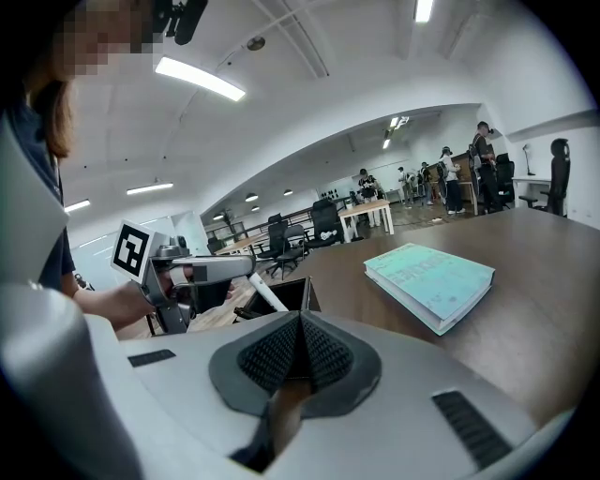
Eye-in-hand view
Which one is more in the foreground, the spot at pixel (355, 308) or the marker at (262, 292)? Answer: marker at (262, 292)
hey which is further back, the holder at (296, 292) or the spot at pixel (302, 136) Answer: spot at pixel (302, 136)
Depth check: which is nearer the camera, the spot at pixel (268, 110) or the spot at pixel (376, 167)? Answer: spot at pixel (268, 110)
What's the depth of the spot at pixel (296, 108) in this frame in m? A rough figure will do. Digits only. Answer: 2.2
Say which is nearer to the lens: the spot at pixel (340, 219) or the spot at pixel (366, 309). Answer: spot at pixel (366, 309)
